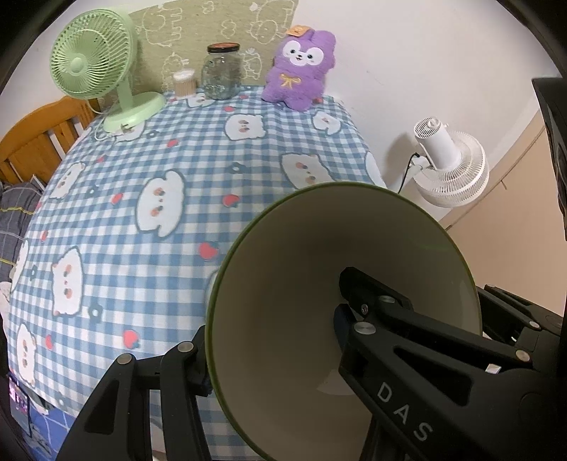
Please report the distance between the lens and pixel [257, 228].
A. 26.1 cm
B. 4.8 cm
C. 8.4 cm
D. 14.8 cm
C
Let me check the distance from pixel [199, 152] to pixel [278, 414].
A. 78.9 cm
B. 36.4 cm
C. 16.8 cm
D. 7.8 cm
B
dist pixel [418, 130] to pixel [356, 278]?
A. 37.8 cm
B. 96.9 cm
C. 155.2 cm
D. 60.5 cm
D
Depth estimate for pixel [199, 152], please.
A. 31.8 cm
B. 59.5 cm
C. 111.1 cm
A
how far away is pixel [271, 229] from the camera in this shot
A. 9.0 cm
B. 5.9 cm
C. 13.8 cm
A
